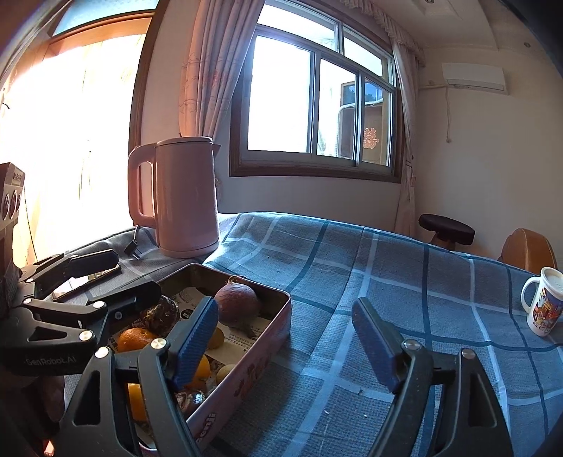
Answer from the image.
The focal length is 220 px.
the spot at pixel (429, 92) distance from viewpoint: 163.1 cm
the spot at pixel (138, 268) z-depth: 32.5 cm
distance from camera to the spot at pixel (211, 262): 36.0 cm
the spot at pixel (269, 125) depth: 123.6 cm
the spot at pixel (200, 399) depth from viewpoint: 11.7 cm
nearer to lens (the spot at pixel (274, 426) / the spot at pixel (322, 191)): The spot at pixel (274, 426)
